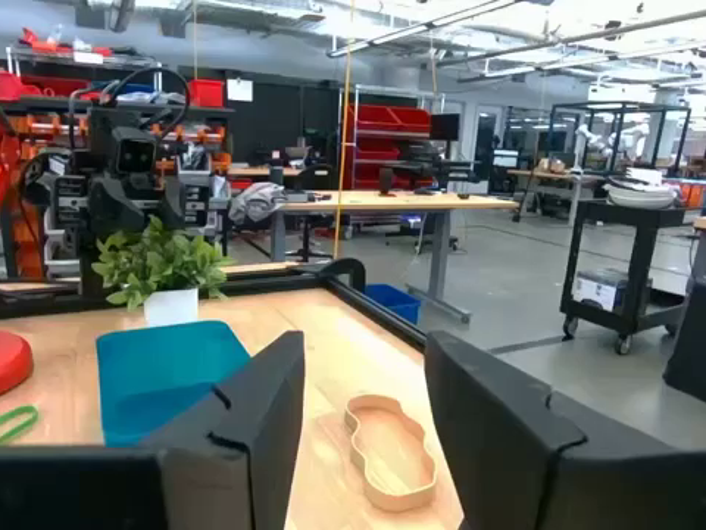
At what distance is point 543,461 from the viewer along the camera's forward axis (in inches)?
2.45

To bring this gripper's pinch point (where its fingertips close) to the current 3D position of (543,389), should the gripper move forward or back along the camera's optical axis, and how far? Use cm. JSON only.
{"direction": "back", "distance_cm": 3.3}

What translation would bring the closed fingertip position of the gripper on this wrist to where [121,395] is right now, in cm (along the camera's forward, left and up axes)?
(34.7, 23.4, -11.1)

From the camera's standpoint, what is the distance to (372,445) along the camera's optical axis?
419 mm

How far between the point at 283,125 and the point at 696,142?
457.2cm

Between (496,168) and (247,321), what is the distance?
229.60 inches

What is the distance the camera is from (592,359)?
2.68m

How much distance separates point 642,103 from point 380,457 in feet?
20.98

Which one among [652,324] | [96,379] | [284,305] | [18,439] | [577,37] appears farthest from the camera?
[577,37]

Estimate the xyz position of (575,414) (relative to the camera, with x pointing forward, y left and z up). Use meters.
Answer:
(0.069, -0.031, -0.021)

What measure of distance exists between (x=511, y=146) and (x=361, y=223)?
90.45 inches

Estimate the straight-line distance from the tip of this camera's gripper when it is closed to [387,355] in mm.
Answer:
505

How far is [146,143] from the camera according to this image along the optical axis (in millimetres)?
536

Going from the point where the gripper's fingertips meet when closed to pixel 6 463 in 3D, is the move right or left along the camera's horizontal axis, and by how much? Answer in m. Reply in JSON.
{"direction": "left", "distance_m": 0.028}

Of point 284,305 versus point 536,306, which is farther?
point 536,306

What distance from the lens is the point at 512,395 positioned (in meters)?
0.07

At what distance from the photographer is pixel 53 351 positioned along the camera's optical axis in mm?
545

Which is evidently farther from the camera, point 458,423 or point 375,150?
point 375,150

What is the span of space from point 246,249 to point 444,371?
3716 mm

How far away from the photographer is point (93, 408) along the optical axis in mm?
437

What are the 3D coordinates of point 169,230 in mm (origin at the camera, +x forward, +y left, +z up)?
(567, 225, 42)

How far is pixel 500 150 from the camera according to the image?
5.97m

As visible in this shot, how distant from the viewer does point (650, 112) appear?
5574 mm

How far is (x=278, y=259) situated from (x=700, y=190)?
2.70m

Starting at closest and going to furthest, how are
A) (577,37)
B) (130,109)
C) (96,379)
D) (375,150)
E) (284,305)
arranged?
(96,379) → (130,109) → (284,305) → (375,150) → (577,37)

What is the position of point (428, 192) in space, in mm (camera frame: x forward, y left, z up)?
(3432, -529, 516)

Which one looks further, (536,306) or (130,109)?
(536,306)
